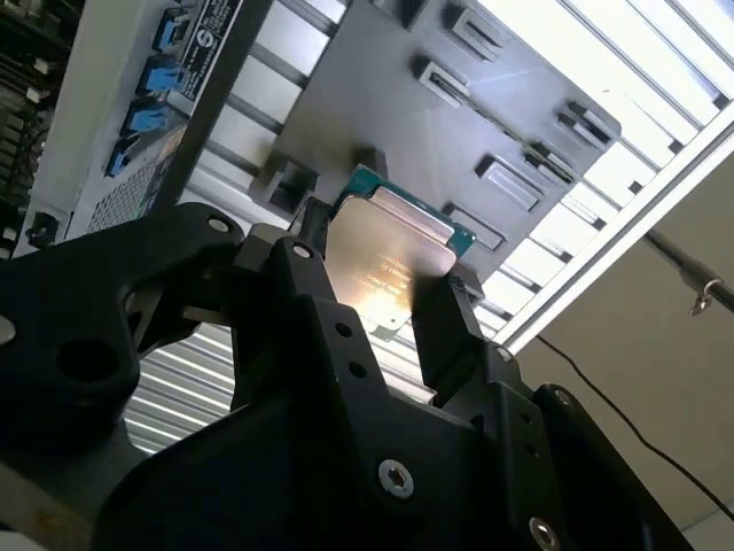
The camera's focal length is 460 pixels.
Input: Check which of pixel (233, 23) and pixel (374, 451) is farther from the camera.
Output: Pixel (233, 23)
Input: Now determine: pixel (554, 527) or pixel (209, 55), which is farther from the camera?
Output: Pixel (209, 55)
Input: I'd like the distance from the camera to pixel (525, 420). Use centimetres.
Output: ~9.2 centimetres
Input: If I'm looking through this camera, how far away is pixel (75, 272), in centimetres?
Output: ~7.3 centimetres
Input: What is the distance between the camera and pixel (514, 465), in centimetres?
Output: ~7.7 centimetres
